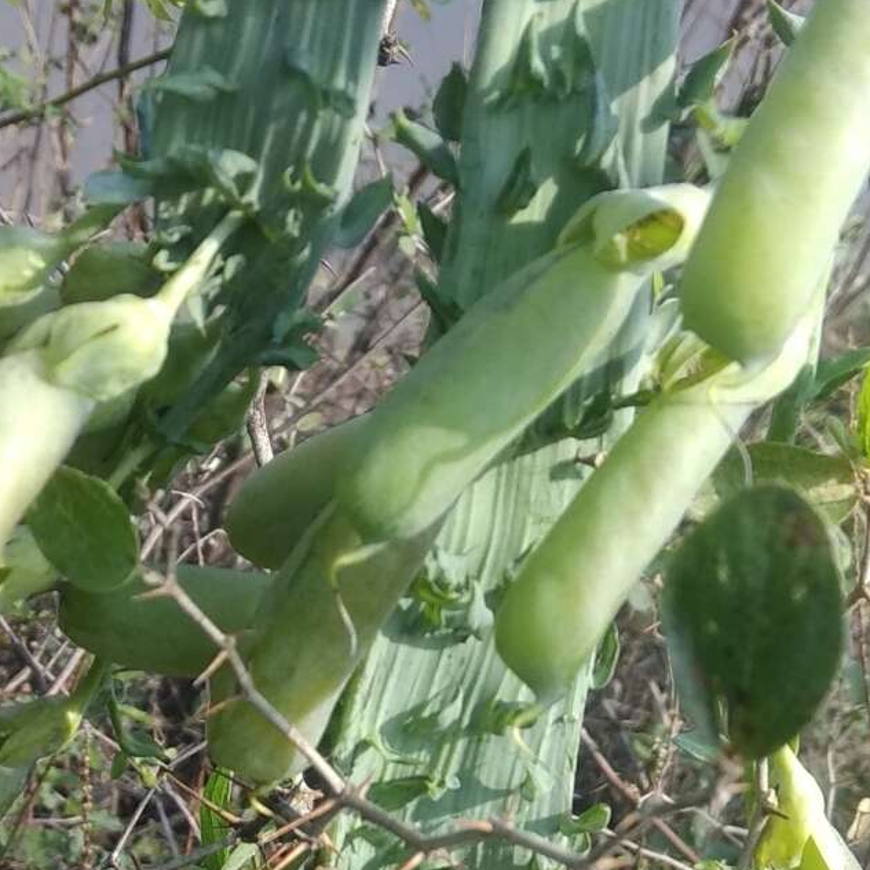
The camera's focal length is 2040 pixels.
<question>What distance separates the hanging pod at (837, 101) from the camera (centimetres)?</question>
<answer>14.1 centimetres</answer>
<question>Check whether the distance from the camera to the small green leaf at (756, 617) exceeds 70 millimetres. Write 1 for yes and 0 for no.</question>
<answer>1</answer>
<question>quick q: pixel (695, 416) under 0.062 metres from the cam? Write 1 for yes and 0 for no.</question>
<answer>0</answer>
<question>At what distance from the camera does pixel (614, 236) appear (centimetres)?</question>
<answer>14.7 centimetres</answer>
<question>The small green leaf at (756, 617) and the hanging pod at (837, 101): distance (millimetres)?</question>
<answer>37 millimetres</answer>
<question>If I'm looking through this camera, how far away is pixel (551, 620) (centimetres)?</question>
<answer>14.6 centimetres</answer>
